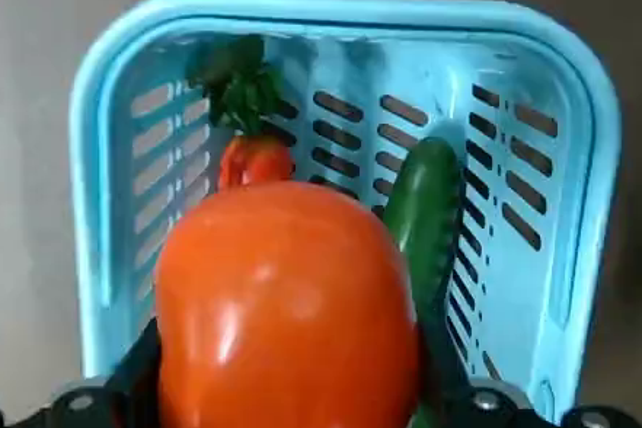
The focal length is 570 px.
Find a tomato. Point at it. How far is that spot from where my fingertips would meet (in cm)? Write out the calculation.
Where the fingertips would meet: pixel (301, 335), depth ≈ 15.6 cm
Tomato: pixel (290, 332), depth ≈ 11.7 cm
Forward = object depth − fingertip depth = 11.7 − 15.6 = -3.9 cm
Right of the fingertips ≈ 0.0 cm
Down from the fingertips ≈ -1.4 cm
Total distance = √(forward² + right² + down²) = √((-3.9)² + 0.0² + (-1.4)²) = 4.1 cm
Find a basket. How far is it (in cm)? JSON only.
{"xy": [383, 73], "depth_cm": 35.0}
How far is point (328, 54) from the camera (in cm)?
34.7
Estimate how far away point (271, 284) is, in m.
0.119
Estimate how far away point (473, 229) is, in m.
0.321
